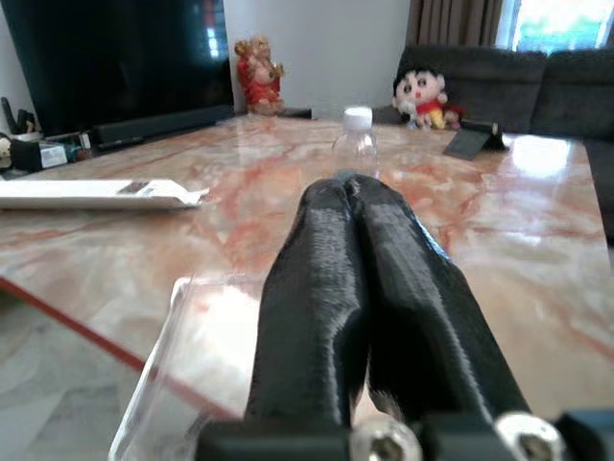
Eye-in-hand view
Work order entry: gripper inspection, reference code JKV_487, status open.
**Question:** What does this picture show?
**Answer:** A black gripper reaches over a glossy marble-patterned surface in a living room, with various items lying around and furniture in the background.

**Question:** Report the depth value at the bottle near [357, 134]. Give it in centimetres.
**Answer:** 39.2

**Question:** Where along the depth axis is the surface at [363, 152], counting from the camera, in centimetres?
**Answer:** 39.4

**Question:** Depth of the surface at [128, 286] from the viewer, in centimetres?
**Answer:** 35.8

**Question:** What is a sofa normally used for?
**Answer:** It is used for sitting or lounging on.

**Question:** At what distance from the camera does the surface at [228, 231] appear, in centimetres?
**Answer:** 45.5

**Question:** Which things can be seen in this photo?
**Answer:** Gripper, bottle, clear flat item, white package, figurine, plush doll, TV, sofa, curtain

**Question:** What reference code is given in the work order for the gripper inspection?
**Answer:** The reference code is JKV_487.

